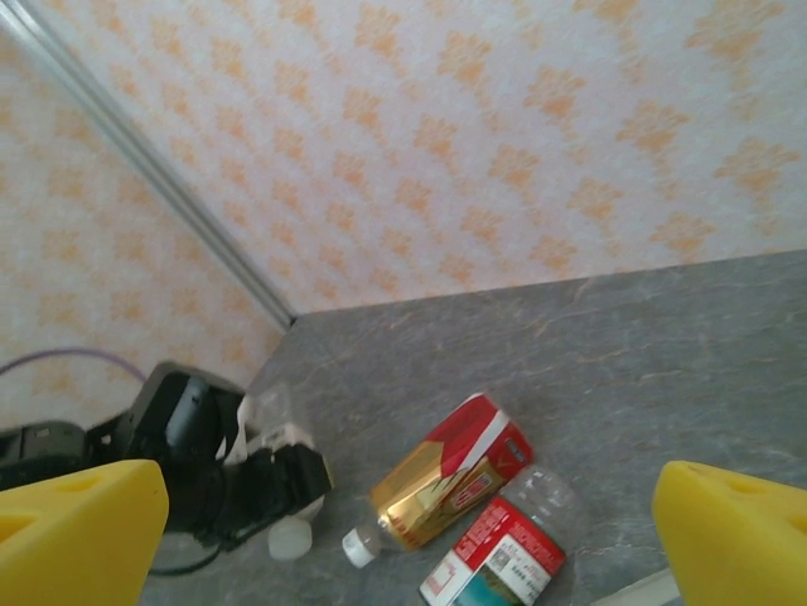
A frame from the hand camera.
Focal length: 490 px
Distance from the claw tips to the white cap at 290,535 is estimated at 44.8 cm.
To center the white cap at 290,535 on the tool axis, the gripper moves 11.6 cm to the left and 34.6 cm down.
